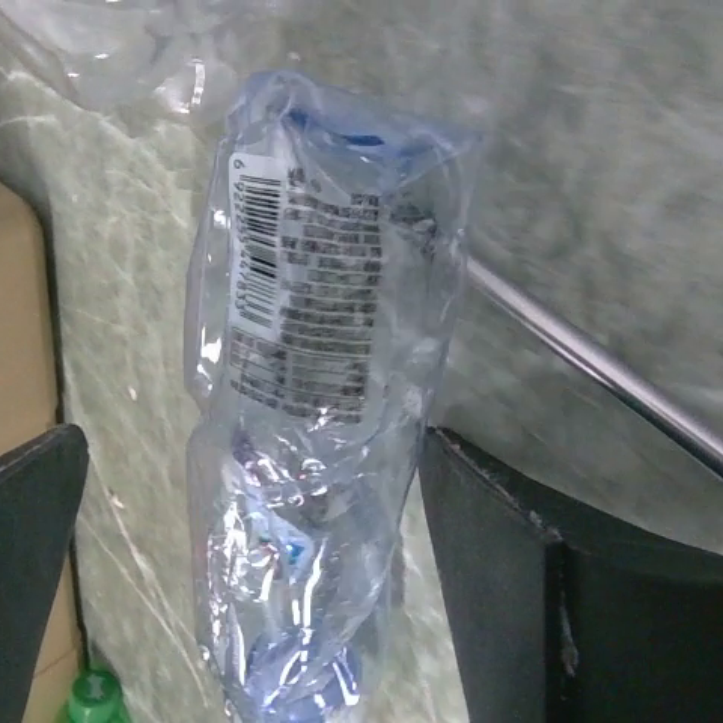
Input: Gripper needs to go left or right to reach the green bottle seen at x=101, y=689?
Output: left
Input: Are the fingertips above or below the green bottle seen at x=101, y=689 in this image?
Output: above
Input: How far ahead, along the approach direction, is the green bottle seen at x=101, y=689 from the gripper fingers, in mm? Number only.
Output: 23
